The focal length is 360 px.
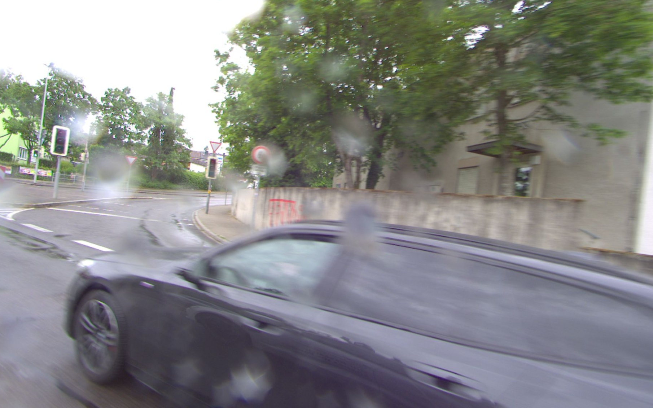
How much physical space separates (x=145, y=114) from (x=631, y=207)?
60.3 metres

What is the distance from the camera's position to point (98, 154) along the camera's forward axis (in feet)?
162

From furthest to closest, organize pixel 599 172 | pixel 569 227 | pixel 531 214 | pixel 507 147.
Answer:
pixel 599 172
pixel 507 147
pixel 531 214
pixel 569 227

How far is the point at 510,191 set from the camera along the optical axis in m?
9.41

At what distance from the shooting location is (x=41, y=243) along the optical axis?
317 inches

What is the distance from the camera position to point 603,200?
10.0m

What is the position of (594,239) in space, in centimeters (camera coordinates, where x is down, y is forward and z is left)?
(98, 1013, -766)

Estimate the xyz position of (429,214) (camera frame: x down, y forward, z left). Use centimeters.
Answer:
(26, 853, -248)

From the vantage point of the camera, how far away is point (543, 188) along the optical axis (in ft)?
39.1

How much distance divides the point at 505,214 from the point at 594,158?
5368 mm

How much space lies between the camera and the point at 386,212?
9.42 m

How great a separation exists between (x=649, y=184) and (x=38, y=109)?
2242 inches

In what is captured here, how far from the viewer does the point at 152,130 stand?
56.3 metres

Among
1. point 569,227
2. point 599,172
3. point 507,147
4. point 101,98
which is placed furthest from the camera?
point 101,98

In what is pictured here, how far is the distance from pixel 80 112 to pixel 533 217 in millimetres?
56281

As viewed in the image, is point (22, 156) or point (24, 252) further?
point (22, 156)

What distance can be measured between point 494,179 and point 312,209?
7.60 meters

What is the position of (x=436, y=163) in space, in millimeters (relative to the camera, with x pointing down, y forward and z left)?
(-1777, 16511, -5097)

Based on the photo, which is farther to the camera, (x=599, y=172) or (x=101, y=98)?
(x=101, y=98)

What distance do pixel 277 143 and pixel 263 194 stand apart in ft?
17.1

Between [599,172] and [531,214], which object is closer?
[531,214]

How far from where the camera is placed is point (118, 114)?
158ft

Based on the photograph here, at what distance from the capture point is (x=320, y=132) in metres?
16.0
